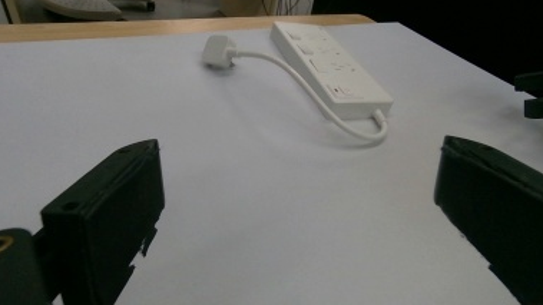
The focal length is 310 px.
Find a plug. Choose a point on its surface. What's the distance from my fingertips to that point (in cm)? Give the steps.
Where the fingertips would meet: pixel (293, 153), depth ≈ 11.4 cm
Plug: pixel (218, 50), depth ≈ 36.7 cm
Ahead = object depth - fingertip depth = 36.7 - 11.4 = 25.3 cm
Right of the fingertips ≈ -6.7 cm
Down from the fingertips ≈ -10.5 cm
Distance = √(ahead² + right² + down²) = √(25.3² + (-6.7)² + (-10.5)²) = 28.2 cm
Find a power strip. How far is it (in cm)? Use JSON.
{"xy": [346, 86], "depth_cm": 37.1}
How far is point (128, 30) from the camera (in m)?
0.46
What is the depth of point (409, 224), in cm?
26.0
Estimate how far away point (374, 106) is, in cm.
36.2
